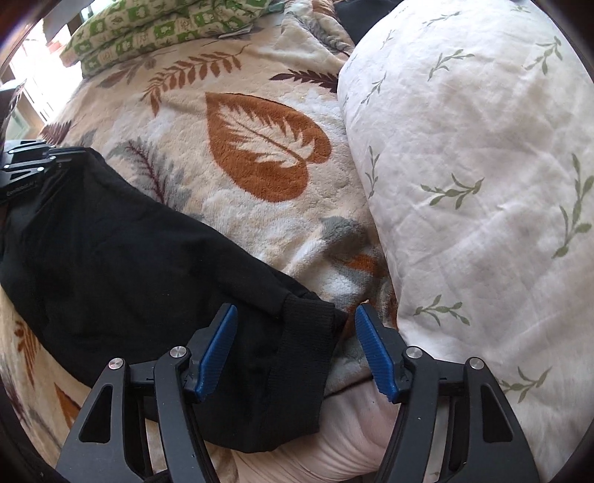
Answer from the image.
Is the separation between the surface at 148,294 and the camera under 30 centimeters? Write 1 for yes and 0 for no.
1
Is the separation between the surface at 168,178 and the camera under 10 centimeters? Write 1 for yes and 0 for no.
0
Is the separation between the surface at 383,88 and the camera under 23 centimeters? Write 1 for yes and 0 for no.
1
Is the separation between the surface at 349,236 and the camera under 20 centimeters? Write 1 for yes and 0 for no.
1
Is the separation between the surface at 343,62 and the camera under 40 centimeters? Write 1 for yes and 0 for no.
1
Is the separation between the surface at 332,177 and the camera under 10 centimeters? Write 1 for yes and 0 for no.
0
